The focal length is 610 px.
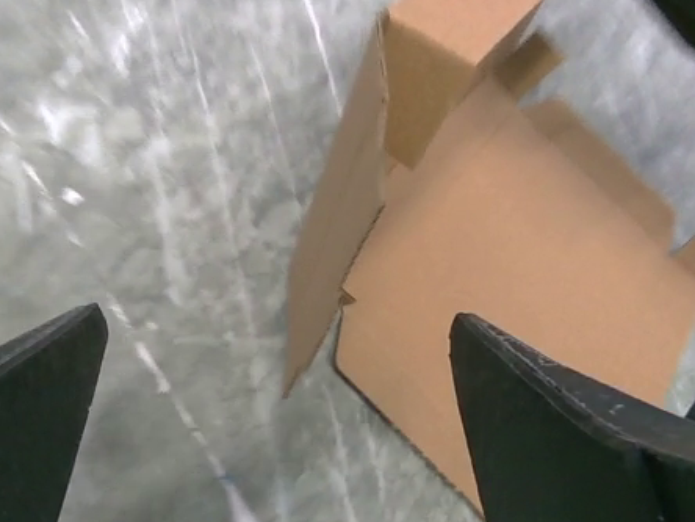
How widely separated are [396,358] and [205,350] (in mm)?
86

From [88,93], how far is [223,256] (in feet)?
0.304

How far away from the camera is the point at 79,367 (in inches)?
5.13

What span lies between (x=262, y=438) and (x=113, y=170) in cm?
12.6

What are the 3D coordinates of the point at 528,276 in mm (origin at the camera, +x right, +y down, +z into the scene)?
(96, 8, 335)

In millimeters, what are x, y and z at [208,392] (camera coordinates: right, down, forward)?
(-54, 51, 234)

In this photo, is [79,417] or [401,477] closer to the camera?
[79,417]

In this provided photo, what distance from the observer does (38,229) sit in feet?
0.740

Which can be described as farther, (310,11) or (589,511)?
(310,11)

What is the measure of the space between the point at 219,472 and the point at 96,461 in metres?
0.045

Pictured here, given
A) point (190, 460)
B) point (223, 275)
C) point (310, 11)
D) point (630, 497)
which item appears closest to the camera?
point (630, 497)

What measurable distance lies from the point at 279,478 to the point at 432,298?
11.5 centimetres

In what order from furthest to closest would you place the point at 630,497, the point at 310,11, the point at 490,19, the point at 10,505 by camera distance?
the point at 310,11, the point at 490,19, the point at 10,505, the point at 630,497

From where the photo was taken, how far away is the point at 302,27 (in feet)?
1.095

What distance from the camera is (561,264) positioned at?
35.0 centimetres

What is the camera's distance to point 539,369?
4.28 inches

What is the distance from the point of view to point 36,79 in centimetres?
24.8

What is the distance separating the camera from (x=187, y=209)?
259mm

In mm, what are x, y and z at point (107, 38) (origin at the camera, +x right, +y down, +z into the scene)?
(-111, -103, 272)

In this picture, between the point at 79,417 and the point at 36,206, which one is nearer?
the point at 79,417

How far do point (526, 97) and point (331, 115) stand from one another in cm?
15.1

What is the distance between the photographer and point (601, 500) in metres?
0.078

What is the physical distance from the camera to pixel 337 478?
24.5 cm
